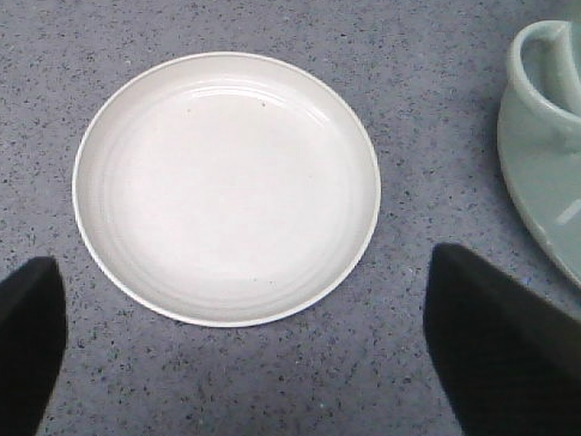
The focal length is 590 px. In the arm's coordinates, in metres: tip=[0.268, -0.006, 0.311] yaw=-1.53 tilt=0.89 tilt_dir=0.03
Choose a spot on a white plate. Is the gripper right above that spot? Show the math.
White plate: pixel (228, 185)
Where the gripper would land: (226, 412)
Error right in the image ≈ -0.001 m
Error up in the image ≈ 0.138 m
Image right, in the arm's axes = (cos(yaw), sin(yaw)) = (cos(-1.53), sin(-1.53)) = (0.041, -0.999)
Image up, in the arm's axes = (-sin(yaw), cos(yaw)) = (0.999, 0.041)
Move = error right × image right + error up × image up = -0.001 × (0.041, -0.999) + 0.138 × (0.999, 0.041) = (0.138, 0.007) m
Goal = tip + move = (0.268, -0.006) + (0.138, 0.007) = (0.406, 0.001) m
Length of the move = √(0.138² + 0.007²) = 0.138 m
Lined up (within 0.02 m)? 0.138 ≥ 0.02, so no
